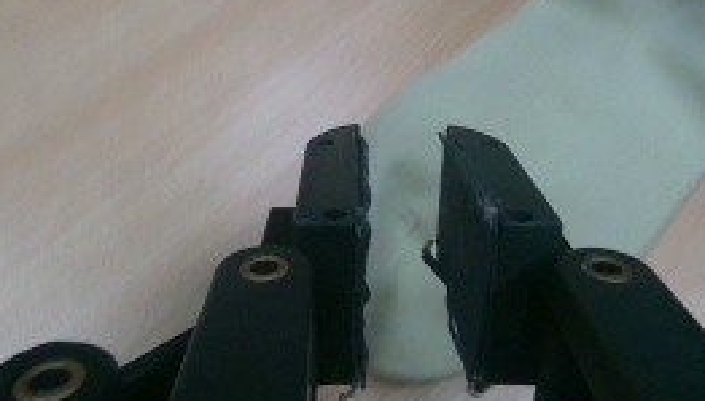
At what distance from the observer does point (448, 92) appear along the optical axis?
0.174 m

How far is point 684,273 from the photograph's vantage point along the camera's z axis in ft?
0.508

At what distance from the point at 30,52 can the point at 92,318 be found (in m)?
0.084

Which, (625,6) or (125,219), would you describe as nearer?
(125,219)

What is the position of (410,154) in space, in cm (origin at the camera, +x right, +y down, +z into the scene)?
(1.6, -1.3, 16.0)

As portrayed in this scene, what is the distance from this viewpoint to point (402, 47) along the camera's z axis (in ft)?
0.597

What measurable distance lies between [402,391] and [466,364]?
0.046m

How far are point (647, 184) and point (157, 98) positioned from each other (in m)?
0.140

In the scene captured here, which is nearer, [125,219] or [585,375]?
[585,375]

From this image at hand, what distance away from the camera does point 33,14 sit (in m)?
0.171

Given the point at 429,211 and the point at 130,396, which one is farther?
the point at 429,211

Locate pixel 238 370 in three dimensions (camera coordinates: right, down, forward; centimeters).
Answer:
(-1.1, 1.7, 5.8)

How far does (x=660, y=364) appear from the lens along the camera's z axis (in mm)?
59

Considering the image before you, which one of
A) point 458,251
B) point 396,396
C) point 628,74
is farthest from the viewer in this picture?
point 628,74

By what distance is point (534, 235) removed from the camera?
0.253ft

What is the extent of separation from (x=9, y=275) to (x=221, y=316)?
92 millimetres

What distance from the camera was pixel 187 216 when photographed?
0.145 metres

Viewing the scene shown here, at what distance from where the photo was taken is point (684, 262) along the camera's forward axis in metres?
0.156

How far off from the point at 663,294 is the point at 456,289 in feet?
0.108

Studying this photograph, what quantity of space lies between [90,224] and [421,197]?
0.267 ft

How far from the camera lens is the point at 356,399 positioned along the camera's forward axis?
0.130 meters

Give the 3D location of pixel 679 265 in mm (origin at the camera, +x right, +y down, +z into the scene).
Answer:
(86, 17, 156)

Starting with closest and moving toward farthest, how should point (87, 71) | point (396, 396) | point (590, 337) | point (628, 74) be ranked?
point (590, 337) → point (396, 396) → point (87, 71) → point (628, 74)
